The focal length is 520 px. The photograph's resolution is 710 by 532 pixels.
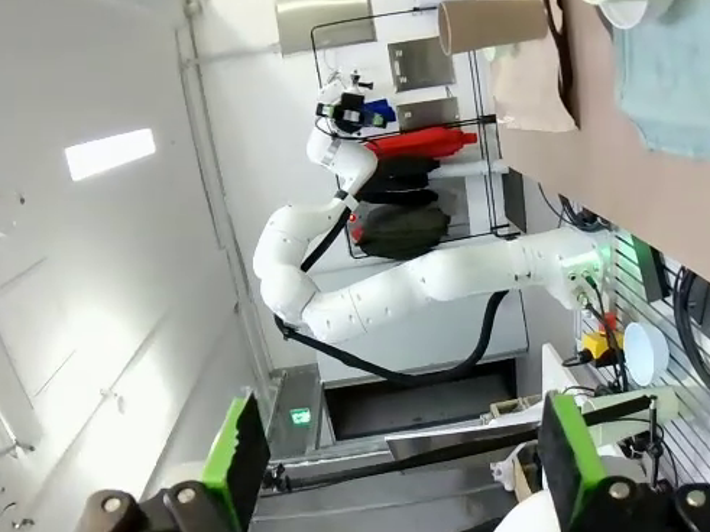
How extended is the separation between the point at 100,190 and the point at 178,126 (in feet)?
4.315

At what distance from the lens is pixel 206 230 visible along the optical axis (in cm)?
407.6

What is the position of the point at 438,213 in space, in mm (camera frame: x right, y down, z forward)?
(684, -433, 4238)

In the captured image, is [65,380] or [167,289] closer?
[65,380]

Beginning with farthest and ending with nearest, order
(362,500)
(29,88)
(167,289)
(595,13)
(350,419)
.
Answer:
1. (350,419)
2. (362,500)
3. (167,289)
4. (29,88)
5. (595,13)

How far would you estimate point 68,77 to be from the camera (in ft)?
7.280

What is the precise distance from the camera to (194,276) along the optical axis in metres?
3.697

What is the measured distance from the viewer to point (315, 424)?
4.403 m

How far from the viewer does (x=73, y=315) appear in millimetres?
2144

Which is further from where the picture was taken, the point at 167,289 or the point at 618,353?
the point at 167,289

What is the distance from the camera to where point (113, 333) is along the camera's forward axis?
2474 mm

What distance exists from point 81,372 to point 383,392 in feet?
11.979

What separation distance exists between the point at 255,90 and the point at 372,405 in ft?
10.722

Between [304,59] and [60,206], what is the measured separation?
8.339 ft

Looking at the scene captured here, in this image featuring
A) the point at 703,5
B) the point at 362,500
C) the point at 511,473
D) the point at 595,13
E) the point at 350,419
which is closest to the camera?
the point at 703,5

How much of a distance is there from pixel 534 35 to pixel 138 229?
2686mm

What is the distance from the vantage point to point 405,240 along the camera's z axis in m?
4.250

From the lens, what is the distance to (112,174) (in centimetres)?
264.6

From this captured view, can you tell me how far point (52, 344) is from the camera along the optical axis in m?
1.956

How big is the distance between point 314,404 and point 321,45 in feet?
10.089

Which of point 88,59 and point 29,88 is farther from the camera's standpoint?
point 88,59

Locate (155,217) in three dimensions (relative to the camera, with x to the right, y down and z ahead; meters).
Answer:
(-1.273, -0.307, 3.172)

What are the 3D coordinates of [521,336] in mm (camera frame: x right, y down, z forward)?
(1501, 638, 4553)
